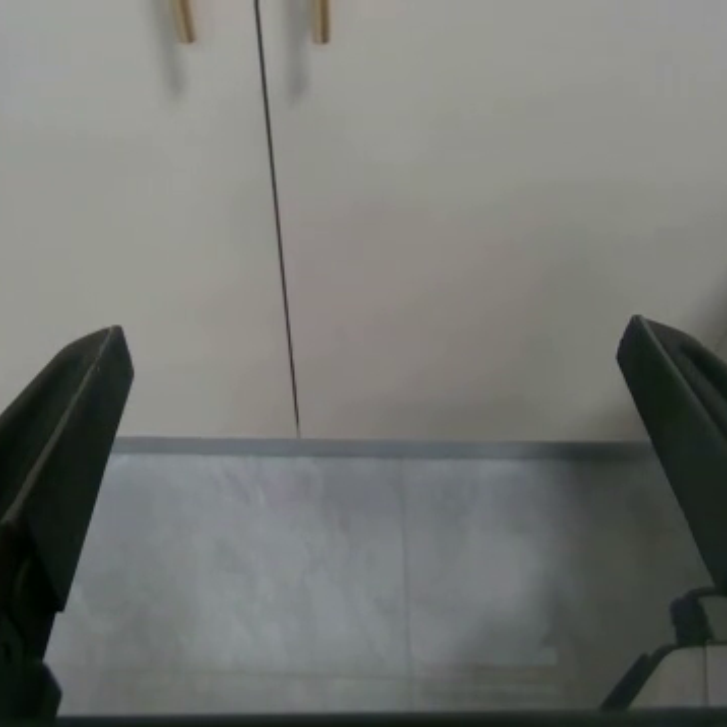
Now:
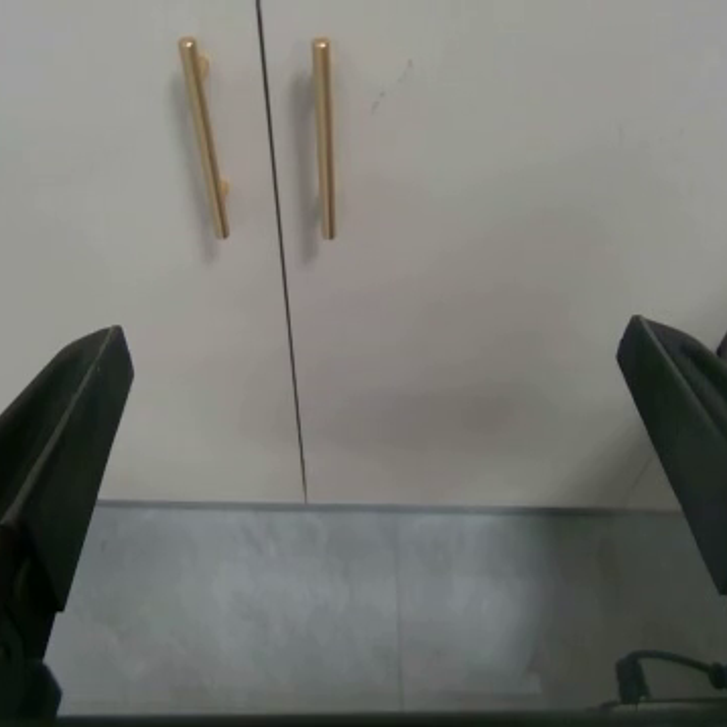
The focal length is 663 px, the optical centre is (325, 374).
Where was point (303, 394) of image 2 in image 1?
[294, 291]
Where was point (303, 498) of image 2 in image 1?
[296, 434]
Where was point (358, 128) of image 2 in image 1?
out of view
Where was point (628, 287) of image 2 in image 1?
[687, 135]
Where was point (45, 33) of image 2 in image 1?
out of view
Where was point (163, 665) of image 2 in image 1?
[134, 622]
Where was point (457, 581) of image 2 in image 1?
[472, 531]
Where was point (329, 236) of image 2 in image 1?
[323, 45]
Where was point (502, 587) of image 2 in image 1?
[522, 538]
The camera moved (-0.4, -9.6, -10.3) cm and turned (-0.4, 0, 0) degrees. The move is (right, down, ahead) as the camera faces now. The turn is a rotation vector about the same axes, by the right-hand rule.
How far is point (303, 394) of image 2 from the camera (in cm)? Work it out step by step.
Same point in image 1: (294, 291)
Lens distortion: small
With the camera's turn undone = (294, 291) rotated by (0.4, 0, 0) degrees = (294, 286)
Disparity in y = 286 - 394 = -108 px
Pixels from centre = 286 - 374 = -88 px
Depth = (focal length * move down - pixels from centre * move ahead) / disparity = (663 * (-9.6) - (-88) * (-10.3)) / (-108) = (-6364.8 - 906.4) / (-108) = -7271.2 / (-108) = 67.3 cm
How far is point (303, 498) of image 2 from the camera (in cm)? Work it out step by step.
Same point in image 1: (296, 434)
Lens distortion: small
With the camera's turn undone = (296, 434) rotated by (0.4, 0, 0) degrees = (296, 429)
Disparity in y = 429 - 498 = -69 px
Pixels from centre = 429 - 374 = 55 px
Depth = (focal length * move down - pixels from centre * move ahead) / disparity = (663 * (-9.6) - 55 * (-10.3)) / (-69) = (-6364.8 - (-566.5)) / (-69) = -5798.3 / (-69) = 84.0 cm
